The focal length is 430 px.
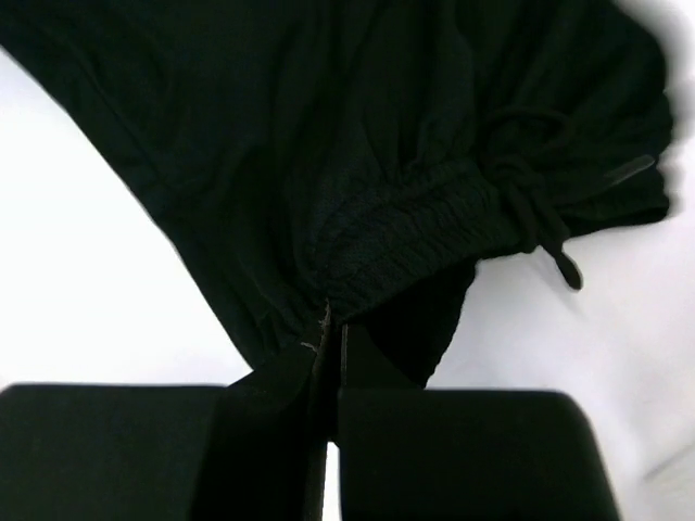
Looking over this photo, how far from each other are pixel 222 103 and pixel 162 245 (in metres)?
0.120

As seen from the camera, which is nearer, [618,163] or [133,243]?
[618,163]

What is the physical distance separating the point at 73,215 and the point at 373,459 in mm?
367

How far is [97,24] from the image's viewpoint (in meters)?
0.278

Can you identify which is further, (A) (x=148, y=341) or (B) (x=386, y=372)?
(A) (x=148, y=341)

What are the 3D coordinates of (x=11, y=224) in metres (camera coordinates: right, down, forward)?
(-0.268, -0.026, 0.326)

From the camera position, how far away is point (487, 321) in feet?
1.009

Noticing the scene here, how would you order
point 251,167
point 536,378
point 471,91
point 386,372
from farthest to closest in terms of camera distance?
point 536,378 → point 251,167 → point 471,91 → point 386,372

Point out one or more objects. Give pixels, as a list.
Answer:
- drawstring (532, 217)
- cloth (339, 258)
- gathered waistband (402, 228)

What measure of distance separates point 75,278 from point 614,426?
1.379ft

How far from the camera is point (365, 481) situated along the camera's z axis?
1.17 inches

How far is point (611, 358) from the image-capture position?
11.92 inches

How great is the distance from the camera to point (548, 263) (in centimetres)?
29.9

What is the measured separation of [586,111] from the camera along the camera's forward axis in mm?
253

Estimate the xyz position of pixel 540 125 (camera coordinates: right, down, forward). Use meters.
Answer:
(0.107, -0.077, 0.247)

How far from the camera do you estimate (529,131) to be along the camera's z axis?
9.68 inches

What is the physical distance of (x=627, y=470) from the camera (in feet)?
1.016

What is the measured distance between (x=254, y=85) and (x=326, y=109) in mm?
49
